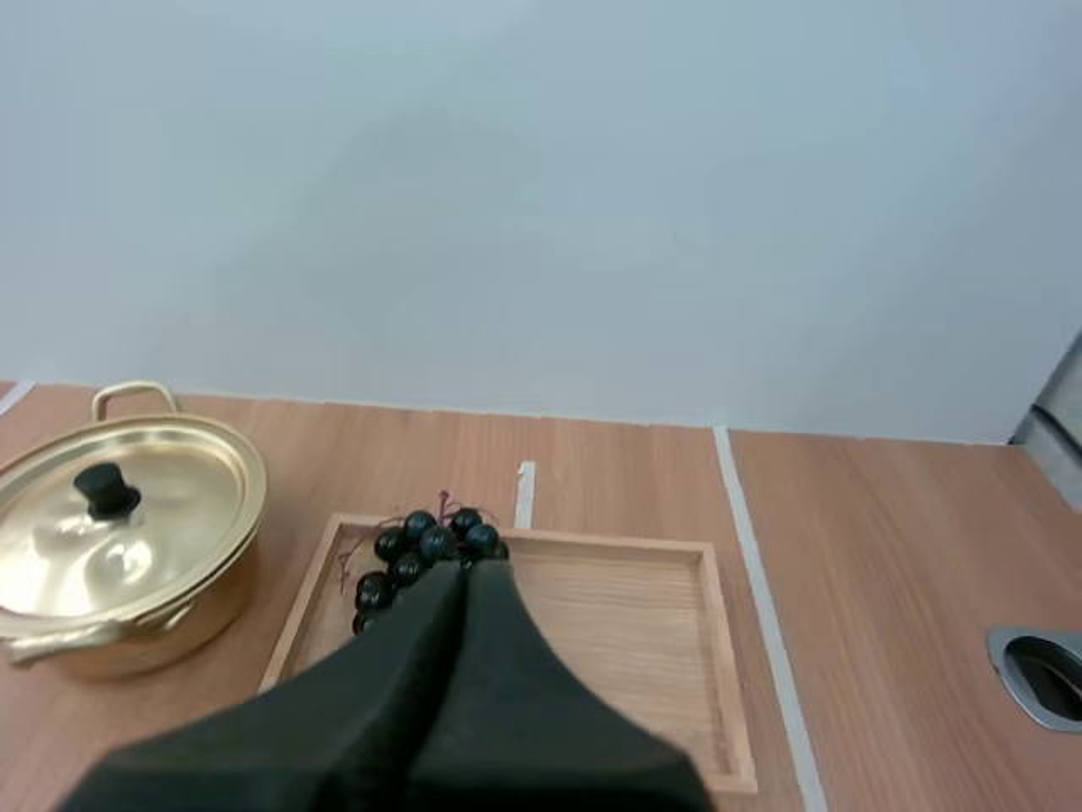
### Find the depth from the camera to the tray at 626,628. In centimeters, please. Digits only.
40.4

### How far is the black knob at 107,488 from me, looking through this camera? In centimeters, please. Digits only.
35.5

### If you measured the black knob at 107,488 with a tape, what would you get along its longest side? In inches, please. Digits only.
1.3

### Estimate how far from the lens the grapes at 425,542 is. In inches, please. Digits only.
14.8

